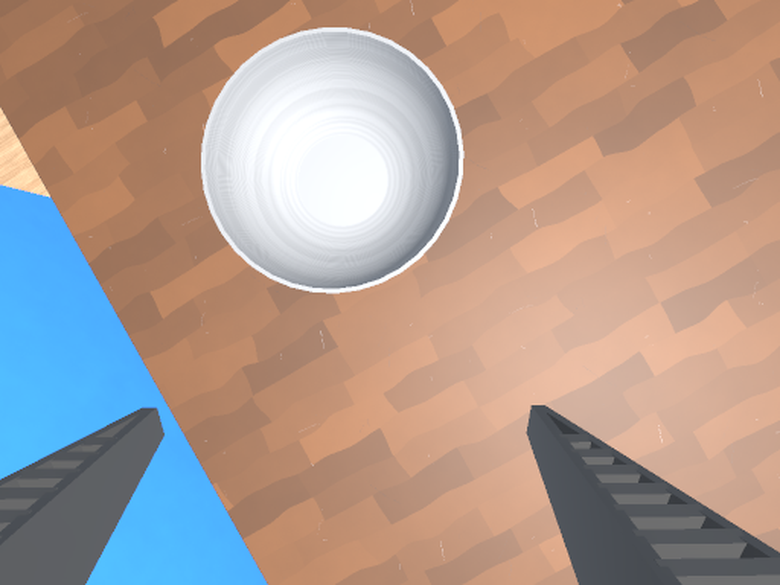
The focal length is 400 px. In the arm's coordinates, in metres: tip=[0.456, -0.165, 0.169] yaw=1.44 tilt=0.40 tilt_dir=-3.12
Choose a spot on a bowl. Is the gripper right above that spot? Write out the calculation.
Bowl: at (332, 160)
Going straight down, the gripper lands at: (389, 330)
Offset right in the picture ~ -0.044 m
Offset up in the picture ~ 0.137 m
Picture right, in the arm's axes = (cos(yaw), sin(yaw)) = (cos(1.44), sin(1.44)) = (0.130, 0.991)
Picture up, in the arm's axes = (-sin(yaw), cos(yaw)) = (-0.991, 0.130)
Move = offset right * picture right + offset up * picture up = -0.044 * (0.130, 0.991) + 0.137 * (-0.991, 0.130) = (-0.141, -0.026) m
Target = tip + move = (0.456, -0.165) + (-0.141, -0.026) = (0.315, -0.191) m
Distance to move = sqrt((-0.141)**2 + (-0.026)**2) = 0.143 m
Lined up (within 0.02 m)? 0.143 >= 0.02, so no
